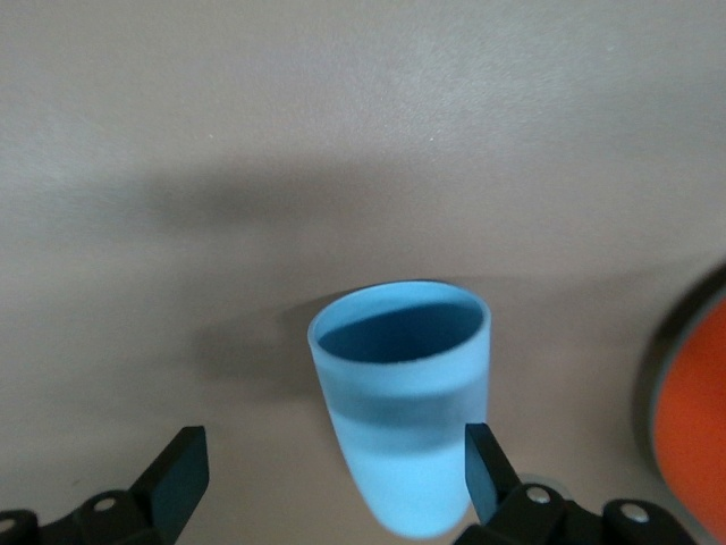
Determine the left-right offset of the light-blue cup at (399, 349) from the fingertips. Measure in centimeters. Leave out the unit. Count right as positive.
3
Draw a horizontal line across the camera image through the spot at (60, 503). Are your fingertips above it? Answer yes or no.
Yes.
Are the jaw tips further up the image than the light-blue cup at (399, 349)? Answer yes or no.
No.
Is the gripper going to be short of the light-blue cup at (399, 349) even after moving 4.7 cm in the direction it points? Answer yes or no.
Yes.
